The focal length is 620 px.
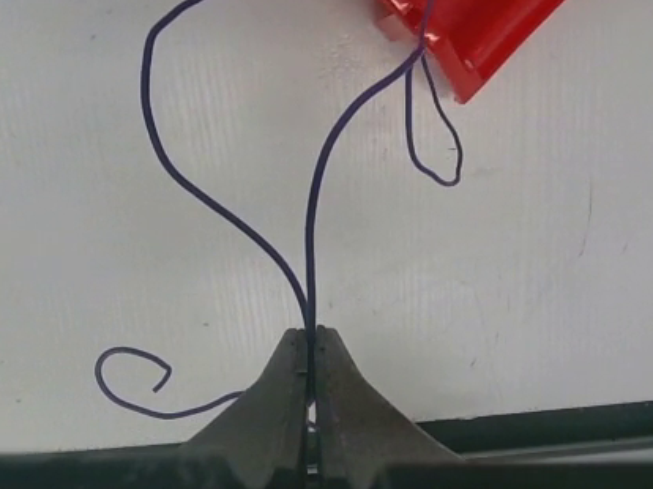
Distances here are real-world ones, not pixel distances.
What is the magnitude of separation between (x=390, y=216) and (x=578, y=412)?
0.194m

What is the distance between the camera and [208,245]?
0.374m

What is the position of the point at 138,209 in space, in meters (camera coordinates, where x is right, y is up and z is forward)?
(-0.113, 0.021, 0.366)

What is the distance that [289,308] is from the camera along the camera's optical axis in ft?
1.271

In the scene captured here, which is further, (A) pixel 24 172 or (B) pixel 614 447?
(B) pixel 614 447

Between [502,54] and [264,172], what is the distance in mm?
146

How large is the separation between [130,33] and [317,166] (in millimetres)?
127

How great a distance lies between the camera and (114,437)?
0.404 m

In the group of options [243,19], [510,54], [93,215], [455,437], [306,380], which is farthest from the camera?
[455,437]

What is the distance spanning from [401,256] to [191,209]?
13.1 cm

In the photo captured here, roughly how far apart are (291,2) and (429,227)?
15.3cm

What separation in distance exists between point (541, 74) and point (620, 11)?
5.5 centimetres

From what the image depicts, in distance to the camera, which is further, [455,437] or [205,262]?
[455,437]

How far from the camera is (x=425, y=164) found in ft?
1.209

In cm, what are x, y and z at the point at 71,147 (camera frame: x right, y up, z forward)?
(-14.8, 5.6, 35.5)

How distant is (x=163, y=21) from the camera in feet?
1.113

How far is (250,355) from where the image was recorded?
15.52 inches

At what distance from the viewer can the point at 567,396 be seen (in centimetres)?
41.4

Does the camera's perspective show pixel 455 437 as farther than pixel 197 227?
Yes

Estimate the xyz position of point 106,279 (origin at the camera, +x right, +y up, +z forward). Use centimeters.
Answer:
(-13.6, -2.2, 37.6)

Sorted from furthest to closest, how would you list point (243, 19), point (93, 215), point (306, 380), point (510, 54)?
point (93, 215)
point (243, 19)
point (510, 54)
point (306, 380)

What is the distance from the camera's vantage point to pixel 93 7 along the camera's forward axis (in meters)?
0.336

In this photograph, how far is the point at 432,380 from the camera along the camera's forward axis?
0.406 m
